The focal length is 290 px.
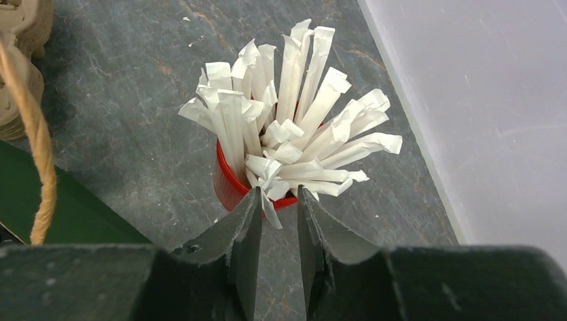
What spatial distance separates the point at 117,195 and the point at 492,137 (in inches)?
19.96

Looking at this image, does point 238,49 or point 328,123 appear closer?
point 328,123

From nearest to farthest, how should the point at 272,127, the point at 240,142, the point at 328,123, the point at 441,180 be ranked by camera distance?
the point at 272,127, the point at 240,142, the point at 328,123, the point at 441,180

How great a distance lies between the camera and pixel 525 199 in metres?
0.39

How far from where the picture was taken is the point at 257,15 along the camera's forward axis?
0.49 metres

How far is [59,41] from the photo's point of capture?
0.40 meters

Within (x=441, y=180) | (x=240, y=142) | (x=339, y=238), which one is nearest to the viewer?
(x=339, y=238)

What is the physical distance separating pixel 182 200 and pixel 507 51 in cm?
45.7

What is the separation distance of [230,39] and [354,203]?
0.32 m

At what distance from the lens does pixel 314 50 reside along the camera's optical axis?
0.23m

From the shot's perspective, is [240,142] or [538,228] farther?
[538,228]

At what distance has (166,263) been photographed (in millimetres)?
37

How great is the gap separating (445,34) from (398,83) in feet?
0.35

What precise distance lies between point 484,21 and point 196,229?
0.47 m

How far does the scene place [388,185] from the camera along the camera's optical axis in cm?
46.0

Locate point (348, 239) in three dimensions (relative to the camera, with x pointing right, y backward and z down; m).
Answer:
(0.018, -0.083, 0.022)

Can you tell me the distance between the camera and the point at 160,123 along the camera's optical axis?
0.40 m

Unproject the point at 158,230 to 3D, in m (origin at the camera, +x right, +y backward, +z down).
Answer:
(-0.155, -0.361, 0.087)

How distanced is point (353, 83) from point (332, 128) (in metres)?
0.30

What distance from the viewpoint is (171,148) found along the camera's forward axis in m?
0.39

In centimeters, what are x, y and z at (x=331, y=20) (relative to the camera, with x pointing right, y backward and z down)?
(8.7, -52.6, -25.1)

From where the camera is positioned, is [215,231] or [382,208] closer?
[215,231]

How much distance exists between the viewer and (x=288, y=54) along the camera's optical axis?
23.1 cm
